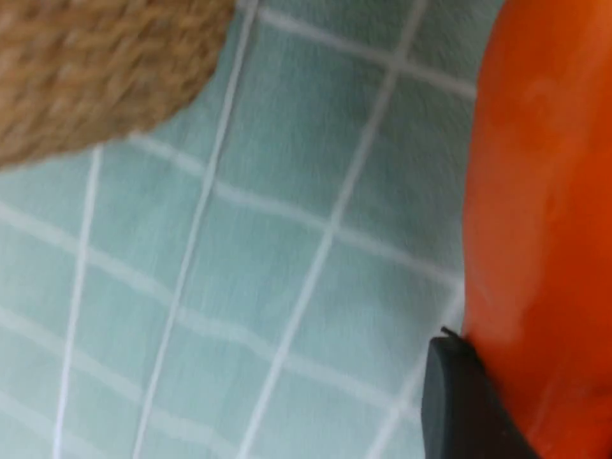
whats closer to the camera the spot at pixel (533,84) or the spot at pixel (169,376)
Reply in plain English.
The spot at pixel (533,84) sits closer.

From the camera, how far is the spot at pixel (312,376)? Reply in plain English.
Roughly 18.1 cm from the viewpoint.

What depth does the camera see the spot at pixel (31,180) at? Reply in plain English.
Close to 19.8 cm.

